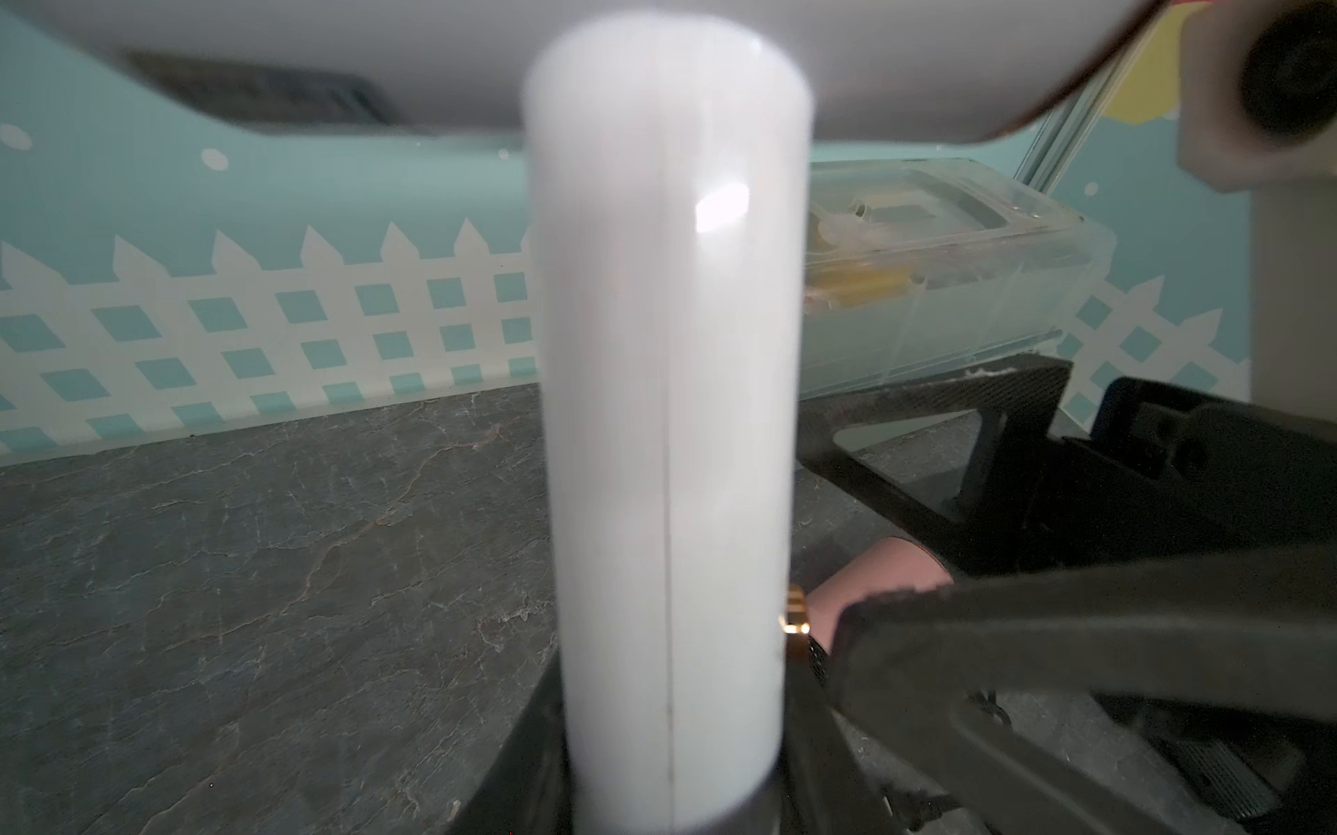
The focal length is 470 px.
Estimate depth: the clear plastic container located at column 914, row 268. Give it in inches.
14.2 in
